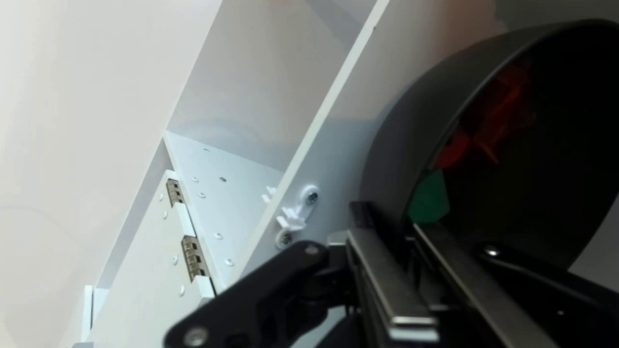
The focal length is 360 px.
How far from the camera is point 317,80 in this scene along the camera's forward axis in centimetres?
50.5

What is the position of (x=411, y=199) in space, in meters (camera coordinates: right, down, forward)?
(0.036, 0.009, 0.127)

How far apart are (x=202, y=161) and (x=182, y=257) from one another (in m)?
0.172

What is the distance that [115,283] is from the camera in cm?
40.1

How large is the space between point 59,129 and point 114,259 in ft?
0.604

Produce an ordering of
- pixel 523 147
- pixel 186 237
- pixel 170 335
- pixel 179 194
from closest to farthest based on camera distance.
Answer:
1. pixel 170 335
2. pixel 523 147
3. pixel 186 237
4. pixel 179 194

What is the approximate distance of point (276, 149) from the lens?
0.525 metres

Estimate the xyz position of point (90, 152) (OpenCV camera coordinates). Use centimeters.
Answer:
(-29.1, -2.9, 48.0)

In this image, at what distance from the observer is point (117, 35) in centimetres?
43.1

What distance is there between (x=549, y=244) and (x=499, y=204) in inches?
1.45

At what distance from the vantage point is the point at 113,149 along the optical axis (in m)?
0.488

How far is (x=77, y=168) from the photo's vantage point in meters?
0.483

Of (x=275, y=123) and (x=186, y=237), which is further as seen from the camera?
(x=275, y=123)

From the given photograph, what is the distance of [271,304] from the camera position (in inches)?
4.25

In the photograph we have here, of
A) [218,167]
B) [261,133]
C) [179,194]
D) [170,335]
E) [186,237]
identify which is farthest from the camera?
[261,133]

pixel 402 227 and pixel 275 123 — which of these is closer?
pixel 402 227

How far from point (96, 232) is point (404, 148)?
538 millimetres

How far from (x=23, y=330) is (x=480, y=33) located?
2.376ft

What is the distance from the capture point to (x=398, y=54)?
0.641ft

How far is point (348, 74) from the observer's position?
0.187 metres

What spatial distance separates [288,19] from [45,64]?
28.8 centimetres

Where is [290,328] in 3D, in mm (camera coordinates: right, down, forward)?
(-6, 52, 120)

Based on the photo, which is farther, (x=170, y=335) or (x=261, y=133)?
(x=261, y=133)
